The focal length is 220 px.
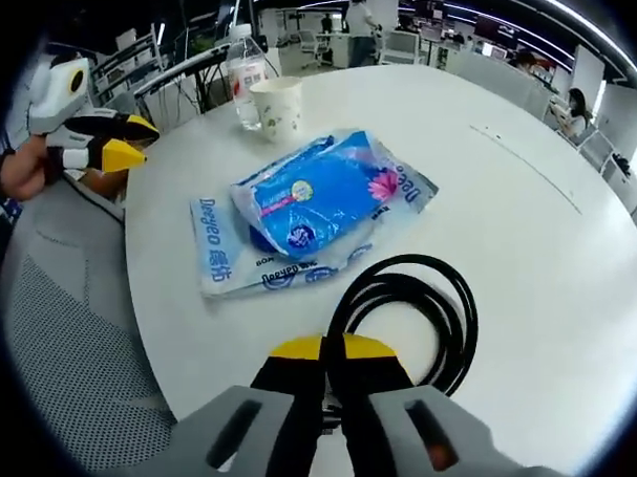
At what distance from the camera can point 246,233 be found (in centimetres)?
18.5

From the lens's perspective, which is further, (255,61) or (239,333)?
(255,61)

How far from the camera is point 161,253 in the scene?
0.188 meters

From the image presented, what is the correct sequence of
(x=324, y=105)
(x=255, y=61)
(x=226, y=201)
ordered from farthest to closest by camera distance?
(x=324, y=105)
(x=255, y=61)
(x=226, y=201)

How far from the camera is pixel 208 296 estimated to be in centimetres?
14.3

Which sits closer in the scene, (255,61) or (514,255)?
(514,255)

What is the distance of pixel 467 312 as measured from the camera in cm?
12.6

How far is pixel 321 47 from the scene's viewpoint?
3.074m

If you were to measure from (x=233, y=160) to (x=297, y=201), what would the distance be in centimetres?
15.1

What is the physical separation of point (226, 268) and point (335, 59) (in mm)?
4486

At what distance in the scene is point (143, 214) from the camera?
0.744 ft

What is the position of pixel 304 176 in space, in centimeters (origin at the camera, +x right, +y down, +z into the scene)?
(-1.2, -5.2, 18.2)

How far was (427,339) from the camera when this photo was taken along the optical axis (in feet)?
0.421

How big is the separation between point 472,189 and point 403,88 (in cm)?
38.4

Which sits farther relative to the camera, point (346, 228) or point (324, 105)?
point (324, 105)

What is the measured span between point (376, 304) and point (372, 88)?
48.8 cm

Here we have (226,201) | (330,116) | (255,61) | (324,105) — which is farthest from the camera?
(324,105)

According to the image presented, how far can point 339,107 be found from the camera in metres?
0.345

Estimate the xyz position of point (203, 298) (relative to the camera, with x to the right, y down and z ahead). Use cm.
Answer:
(-9.4, 4.9, 15.8)

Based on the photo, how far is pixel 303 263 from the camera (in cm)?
16.2

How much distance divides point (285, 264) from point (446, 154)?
254mm

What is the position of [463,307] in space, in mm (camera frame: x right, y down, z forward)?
(109, 53, 137)

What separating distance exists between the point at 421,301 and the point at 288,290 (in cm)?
9.7
